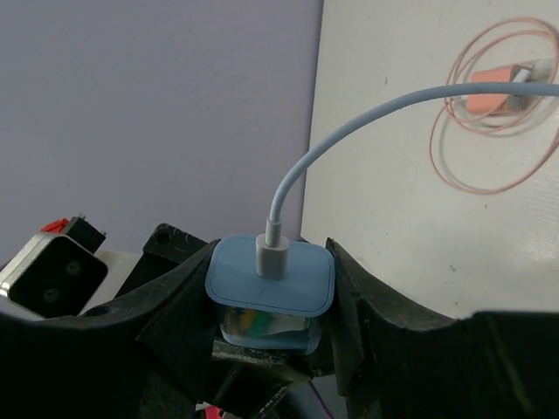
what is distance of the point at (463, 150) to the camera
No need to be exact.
Maybe 15 inches.
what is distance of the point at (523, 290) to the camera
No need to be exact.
Maybe 13 inches.
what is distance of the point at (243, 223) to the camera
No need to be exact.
Maybe 28 inches.
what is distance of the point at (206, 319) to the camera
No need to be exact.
Maybe 5 inches.
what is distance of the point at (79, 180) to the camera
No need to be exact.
Maybe 23 inches.
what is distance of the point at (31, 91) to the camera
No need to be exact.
Maybe 21 inches.
